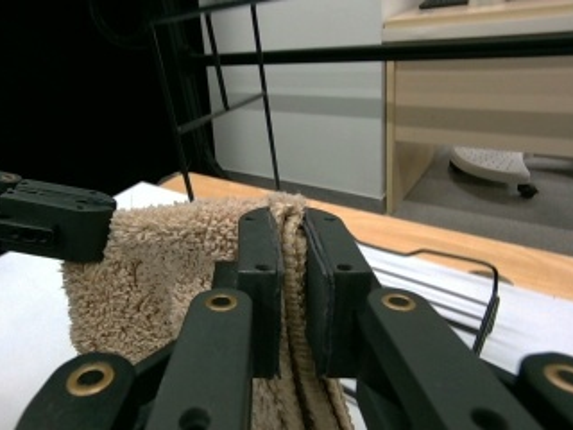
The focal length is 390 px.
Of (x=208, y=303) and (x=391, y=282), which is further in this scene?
(x=391, y=282)

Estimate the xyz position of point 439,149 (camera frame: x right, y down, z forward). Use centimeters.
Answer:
(80.5, -34.6, 213.0)

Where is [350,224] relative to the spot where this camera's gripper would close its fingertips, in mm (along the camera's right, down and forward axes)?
(84, 7, 414)

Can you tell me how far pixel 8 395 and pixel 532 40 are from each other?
106.9 centimetres

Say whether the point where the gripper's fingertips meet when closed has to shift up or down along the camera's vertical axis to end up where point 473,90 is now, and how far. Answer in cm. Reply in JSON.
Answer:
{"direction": "up", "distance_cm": 40.5}

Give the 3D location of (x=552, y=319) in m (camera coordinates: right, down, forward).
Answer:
(0.217, 0.086, 0.336)

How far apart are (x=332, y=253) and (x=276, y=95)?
162.3 centimetres

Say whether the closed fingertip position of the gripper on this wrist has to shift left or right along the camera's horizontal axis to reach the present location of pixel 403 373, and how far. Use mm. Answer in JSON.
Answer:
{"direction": "right", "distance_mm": 17}

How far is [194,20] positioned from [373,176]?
0.914 meters

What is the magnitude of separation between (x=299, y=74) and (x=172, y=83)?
1.658ft

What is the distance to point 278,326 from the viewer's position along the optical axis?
0.254 feet

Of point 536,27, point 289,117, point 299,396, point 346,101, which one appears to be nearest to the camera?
point 299,396

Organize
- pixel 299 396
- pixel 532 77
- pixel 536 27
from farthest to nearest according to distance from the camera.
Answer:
1. pixel 532 77
2. pixel 536 27
3. pixel 299 396

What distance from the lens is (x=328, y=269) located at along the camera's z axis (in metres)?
0.079

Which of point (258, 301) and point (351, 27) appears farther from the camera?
point (351, 27)

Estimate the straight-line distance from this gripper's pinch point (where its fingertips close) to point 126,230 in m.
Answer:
0.065

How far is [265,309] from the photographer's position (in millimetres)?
76

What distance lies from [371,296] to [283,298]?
26 mm

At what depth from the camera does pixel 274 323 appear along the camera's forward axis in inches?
3.02

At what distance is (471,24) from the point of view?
45.62 inches

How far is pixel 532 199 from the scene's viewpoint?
1.637 metres

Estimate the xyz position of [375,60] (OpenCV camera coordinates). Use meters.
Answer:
(0.237, -0.418, 1.070)

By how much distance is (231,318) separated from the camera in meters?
0.063

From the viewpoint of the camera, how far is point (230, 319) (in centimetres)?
6.2

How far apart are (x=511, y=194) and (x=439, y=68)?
2.270ft

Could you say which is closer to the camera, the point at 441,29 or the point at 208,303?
the point at 208,303

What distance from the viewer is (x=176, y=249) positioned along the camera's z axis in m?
0.124
